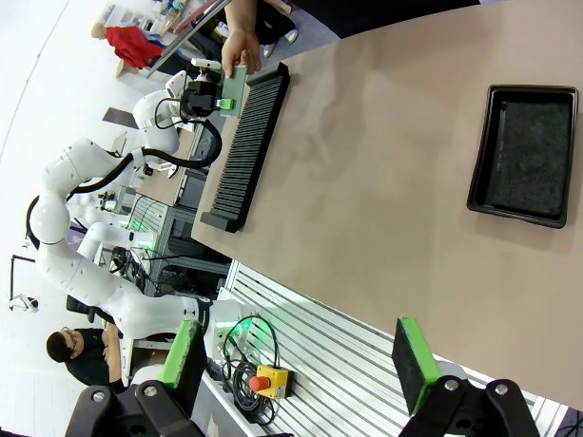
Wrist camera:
From the camera's viewpoint, the closer of point <94, 28> and point <159, 122> is point <159, 122>.
From the camera's viewpoint, the closer of point <175, 179> and point <503, 161> is point <503, 161>.
From the camera's viewpoint, the closer of point <232, 119> and point <319, 421> is point <319, 421>.
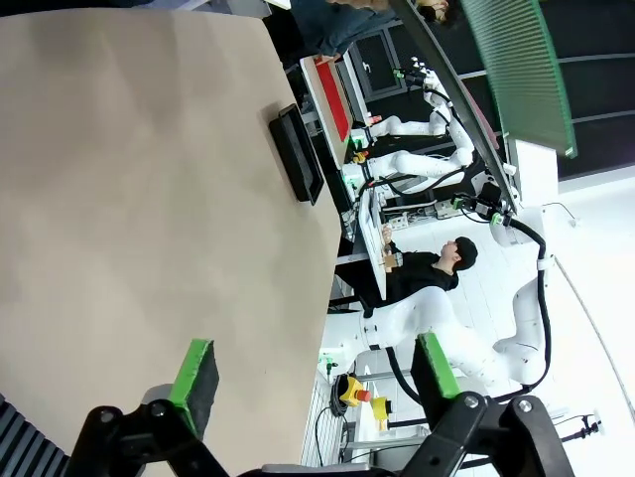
From the camera's viewpoint, the closer of point <125, 55> and point <625, 300> is point <125, 55>.
From the camera's viewpoint, the closer of point <384, 87> and point <83, 353> is point <83, 353>.
From the camera's viewpoint, the closer of point <181, 81> and point <124, 323> is point <124, 323>.
